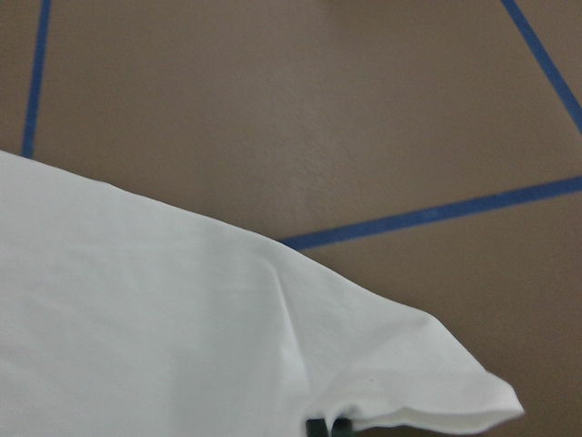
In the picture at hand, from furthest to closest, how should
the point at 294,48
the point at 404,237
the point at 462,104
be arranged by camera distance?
the point at 294,48 → the point at 462,104 → the point at 404,237

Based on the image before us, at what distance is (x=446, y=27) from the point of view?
335mm

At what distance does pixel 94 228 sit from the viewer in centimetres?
29.1

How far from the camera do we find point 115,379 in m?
0.246

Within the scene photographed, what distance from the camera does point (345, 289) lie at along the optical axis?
25.2 cm

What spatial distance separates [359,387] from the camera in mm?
217

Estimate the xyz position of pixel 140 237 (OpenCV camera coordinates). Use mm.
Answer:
(-102, 14, 284)

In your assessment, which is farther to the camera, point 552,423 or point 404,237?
point 404,237

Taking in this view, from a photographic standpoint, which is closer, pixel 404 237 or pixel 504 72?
pixel 404 237

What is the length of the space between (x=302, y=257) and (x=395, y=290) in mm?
60

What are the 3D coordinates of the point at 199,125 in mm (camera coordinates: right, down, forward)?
(-70, -70, 319)

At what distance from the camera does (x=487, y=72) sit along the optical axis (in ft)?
1.024

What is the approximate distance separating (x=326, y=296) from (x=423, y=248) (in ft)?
0.221

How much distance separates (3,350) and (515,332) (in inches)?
12.00

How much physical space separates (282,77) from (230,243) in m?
0.143

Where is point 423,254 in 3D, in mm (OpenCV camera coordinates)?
(81, 23, 258)

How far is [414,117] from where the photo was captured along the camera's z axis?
0.302 metres

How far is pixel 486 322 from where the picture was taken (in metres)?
0.238

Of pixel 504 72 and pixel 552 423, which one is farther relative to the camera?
pixel 504 72

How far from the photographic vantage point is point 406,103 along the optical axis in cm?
30.8

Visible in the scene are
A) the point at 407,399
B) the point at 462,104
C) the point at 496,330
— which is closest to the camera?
the point at 407,399

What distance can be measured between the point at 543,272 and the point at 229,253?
0.621 ft

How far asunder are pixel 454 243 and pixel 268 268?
11.6 centimetres
